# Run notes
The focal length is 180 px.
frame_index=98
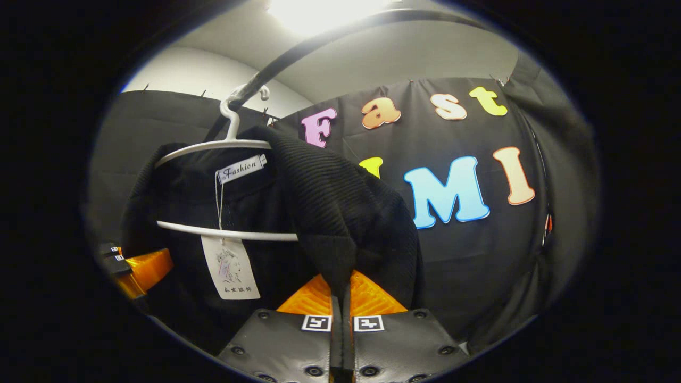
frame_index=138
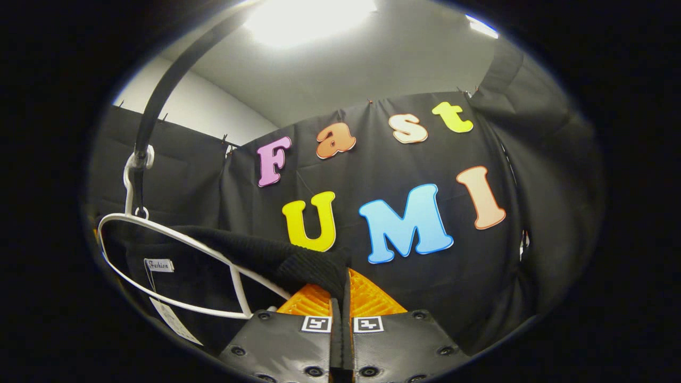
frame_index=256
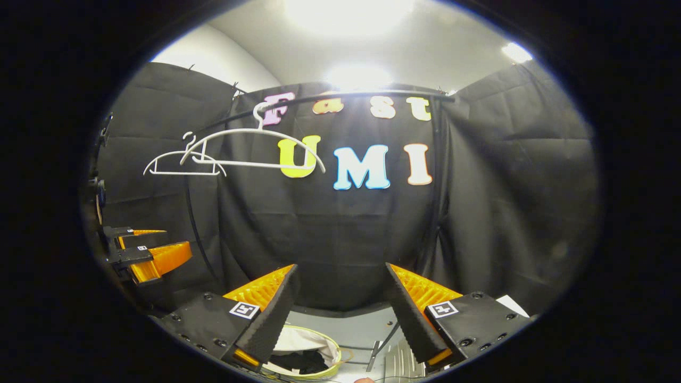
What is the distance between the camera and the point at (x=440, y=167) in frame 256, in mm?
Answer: 928
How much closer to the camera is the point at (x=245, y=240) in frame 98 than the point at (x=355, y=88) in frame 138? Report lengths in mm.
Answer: 1837
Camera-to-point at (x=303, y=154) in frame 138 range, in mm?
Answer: 964
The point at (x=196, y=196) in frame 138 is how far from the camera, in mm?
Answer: 797
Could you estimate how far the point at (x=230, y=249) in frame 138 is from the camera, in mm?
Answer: 115
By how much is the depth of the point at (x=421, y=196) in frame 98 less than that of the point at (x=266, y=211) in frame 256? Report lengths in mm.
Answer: 343
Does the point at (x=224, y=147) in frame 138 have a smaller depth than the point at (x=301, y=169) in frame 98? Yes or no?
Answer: no
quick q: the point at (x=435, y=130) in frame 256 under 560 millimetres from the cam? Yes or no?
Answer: no
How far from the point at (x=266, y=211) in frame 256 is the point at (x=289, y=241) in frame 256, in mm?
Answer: 262
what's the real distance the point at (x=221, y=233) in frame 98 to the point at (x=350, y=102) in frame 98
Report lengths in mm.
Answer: 1202
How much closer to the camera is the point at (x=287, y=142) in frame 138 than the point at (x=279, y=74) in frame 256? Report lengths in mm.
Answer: 1085
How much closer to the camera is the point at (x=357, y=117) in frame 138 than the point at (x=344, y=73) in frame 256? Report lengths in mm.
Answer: 1179
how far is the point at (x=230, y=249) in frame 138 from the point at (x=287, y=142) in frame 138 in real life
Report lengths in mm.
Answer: 1044
